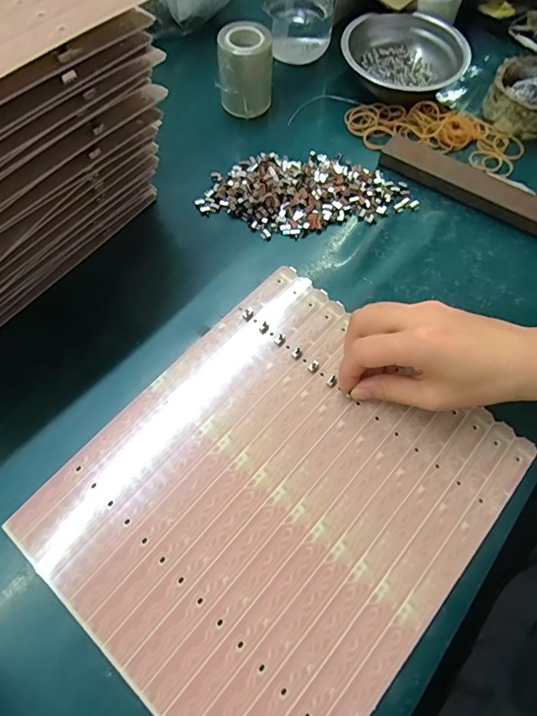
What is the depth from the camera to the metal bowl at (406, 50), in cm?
46.2
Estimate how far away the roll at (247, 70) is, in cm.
43.4
